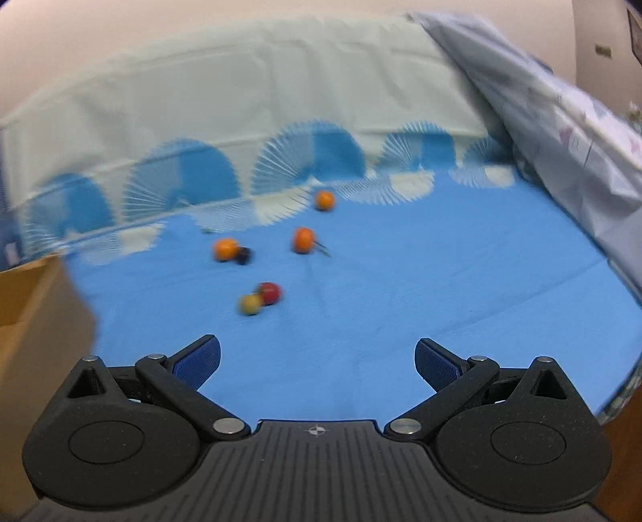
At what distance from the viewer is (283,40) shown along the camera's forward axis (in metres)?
0.513

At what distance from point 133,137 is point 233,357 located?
0.512 m

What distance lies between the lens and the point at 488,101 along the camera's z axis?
66.4cm

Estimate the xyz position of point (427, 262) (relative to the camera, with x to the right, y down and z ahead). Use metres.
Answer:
(0.163, -0.010, 0.427)

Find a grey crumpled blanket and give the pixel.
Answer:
[562,133]

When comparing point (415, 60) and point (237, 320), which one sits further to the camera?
point (415, 60)

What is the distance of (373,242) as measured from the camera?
0.476 meters

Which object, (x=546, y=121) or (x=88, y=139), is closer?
(x=88, y=139)

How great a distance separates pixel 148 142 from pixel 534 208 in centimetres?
86.1

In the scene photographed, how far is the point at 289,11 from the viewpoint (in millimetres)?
503

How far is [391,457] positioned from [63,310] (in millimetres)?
401

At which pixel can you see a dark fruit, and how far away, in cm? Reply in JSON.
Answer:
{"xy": [244, 255], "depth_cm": 44.4}

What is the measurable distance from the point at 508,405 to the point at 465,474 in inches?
1.04

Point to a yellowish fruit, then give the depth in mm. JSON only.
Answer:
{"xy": [250, 304], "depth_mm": 363}

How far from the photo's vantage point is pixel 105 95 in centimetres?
43.9

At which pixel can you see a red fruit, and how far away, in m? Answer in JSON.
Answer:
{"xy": [269, 292], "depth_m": 0.375}

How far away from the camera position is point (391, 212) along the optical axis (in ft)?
1.815

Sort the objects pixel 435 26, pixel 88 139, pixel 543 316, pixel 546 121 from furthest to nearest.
pixel 435 26
pixel 546 121
pixel 88 139
pixel 543 316

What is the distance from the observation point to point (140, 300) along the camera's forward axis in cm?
39.7

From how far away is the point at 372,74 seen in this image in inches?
23.25

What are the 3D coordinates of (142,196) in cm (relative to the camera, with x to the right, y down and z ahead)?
(-37.8, -15.4, 55.5)
